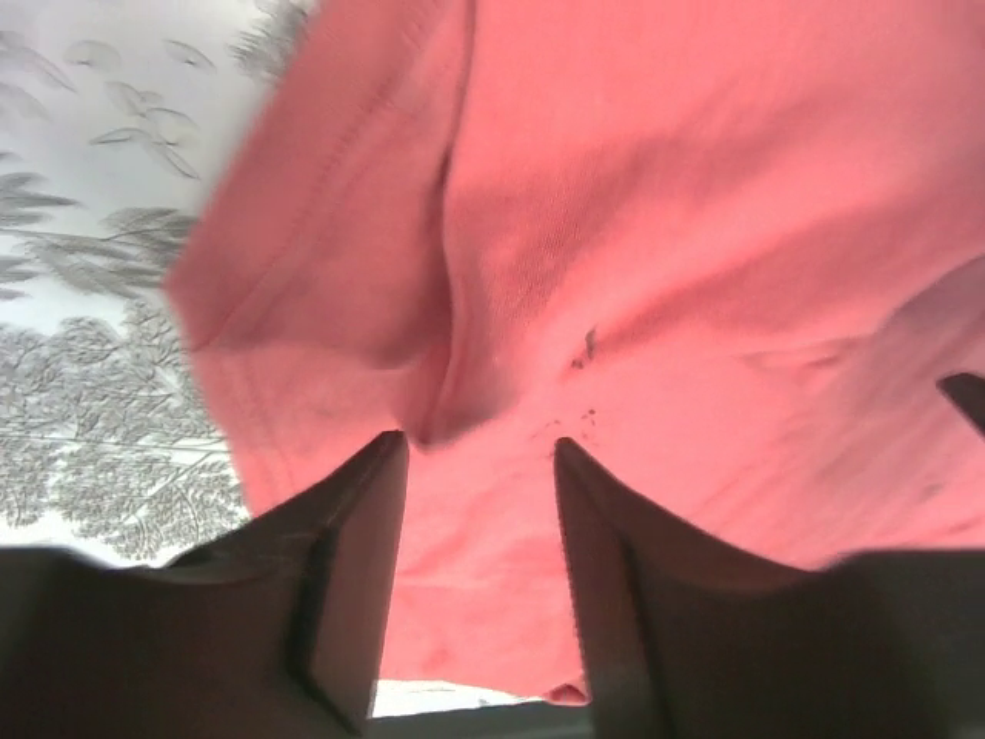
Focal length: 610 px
(1) Along the direction of approach, how far does the salmon t-shirt at (671, 234) lie ahead of the tips? Roughly is fine. Use a full sentence.
Solution: Projected onto the approach axis, the distance from the fingertips to the salmon t-shirt at (671, 234) comes to 5 cm.
(2) Tell me which way, left or right, the TCP should go for the salmon t-shirt at (671, 234). Use a full sentence.
Solution: Relative to my fingers, the salmon t-shirt at (671, 234) is on my right.
